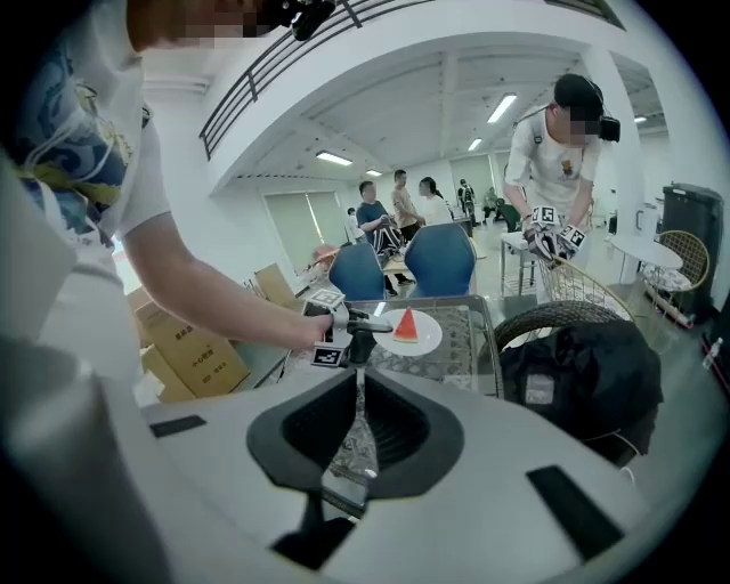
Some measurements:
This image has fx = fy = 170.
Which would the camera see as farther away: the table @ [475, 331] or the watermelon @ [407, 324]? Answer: table
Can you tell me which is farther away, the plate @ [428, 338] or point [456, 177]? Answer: point [456, 177]
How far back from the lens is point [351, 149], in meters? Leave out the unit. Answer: 3.34
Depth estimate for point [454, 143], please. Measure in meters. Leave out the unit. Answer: 3.81
